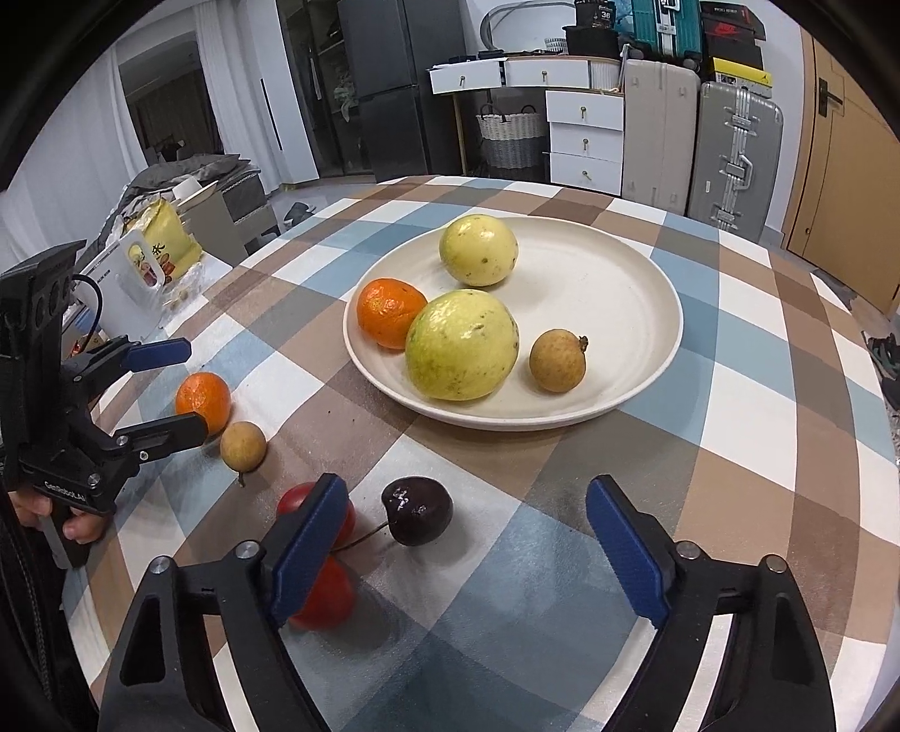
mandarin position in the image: (391, 312)
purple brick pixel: can't see any purple brick
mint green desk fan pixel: no mint green desk fan visible
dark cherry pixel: (417, 509)
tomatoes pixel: (321, 590)
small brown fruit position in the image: (557, 360)
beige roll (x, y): beige roll not found
